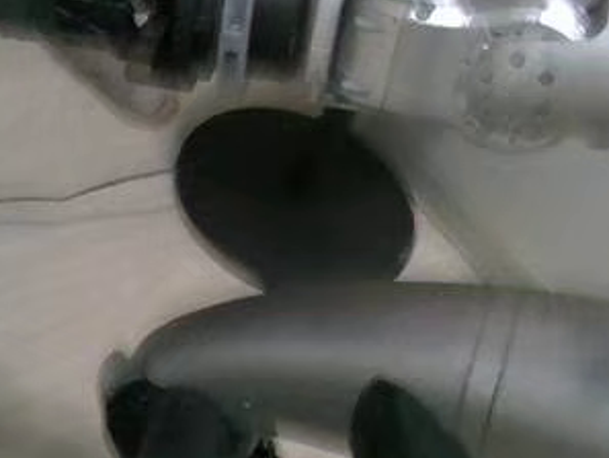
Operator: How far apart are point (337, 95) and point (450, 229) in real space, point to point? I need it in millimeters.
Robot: Somewhere around 832 mm.
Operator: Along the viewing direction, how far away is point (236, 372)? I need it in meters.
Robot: Point (236, 372) sits about 0.445 m away.
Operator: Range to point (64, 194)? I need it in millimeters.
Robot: Depth: 1000 mm.
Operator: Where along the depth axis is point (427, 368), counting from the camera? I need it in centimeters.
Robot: The camera is 39.0 cm from point (427, 368).
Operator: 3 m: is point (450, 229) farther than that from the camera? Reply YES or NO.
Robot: NO.
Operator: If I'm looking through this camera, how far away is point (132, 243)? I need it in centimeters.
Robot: It's about 98.5 cm away.
